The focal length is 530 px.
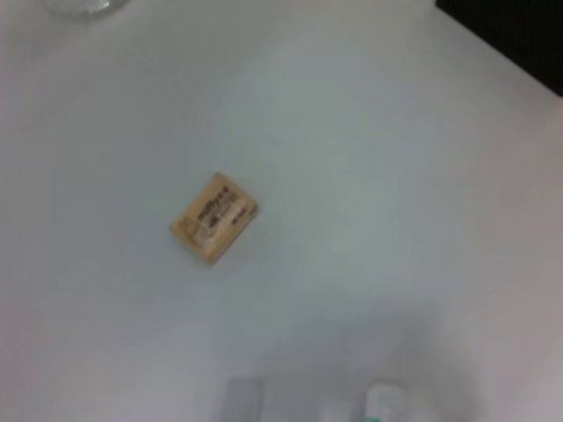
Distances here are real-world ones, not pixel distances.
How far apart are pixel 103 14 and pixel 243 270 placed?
0.446 feet

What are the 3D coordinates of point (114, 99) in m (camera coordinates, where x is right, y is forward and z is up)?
(-0.076, 0.237, 0.050)

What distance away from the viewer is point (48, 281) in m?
0.22

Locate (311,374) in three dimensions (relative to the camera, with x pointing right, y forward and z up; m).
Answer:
(0.009, 0.206, -0.063)

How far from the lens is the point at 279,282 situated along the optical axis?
21.5 centimetres

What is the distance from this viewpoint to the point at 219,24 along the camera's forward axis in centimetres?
24.4

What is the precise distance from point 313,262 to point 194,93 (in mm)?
92

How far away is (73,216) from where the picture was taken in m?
0.23

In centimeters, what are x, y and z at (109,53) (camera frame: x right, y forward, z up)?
(-8.0, 24.2, 7.2)

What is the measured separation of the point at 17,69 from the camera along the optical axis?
0.24 meters

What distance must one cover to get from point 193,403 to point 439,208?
0.12 m

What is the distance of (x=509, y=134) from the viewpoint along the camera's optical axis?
226 millimetres

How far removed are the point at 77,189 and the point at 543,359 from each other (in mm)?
199

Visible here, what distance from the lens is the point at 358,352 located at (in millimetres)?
208

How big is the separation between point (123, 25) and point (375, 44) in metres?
0.12

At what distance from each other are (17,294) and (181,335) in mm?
70

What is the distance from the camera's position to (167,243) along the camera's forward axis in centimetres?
22.1

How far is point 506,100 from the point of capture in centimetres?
23.0
